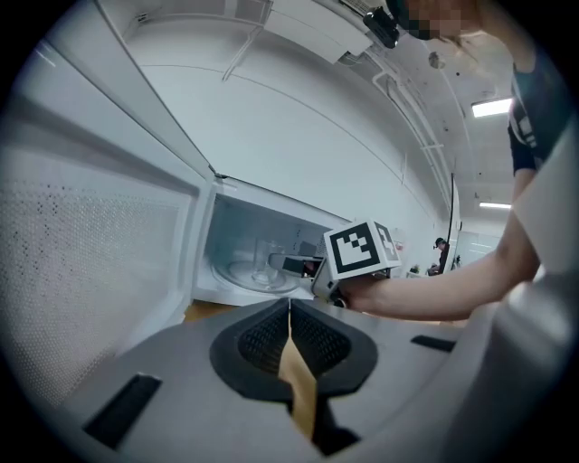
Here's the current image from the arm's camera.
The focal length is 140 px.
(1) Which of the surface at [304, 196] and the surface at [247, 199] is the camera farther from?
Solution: the surface at [304, 196]
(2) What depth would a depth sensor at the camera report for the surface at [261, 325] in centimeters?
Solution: approx. 7.3 cm
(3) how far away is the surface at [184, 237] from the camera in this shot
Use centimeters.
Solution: approx. 16.0 cm
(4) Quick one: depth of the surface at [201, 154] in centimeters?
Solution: approx. 12.7 cm
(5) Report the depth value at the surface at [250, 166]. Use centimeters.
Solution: approx. 96.0 cm
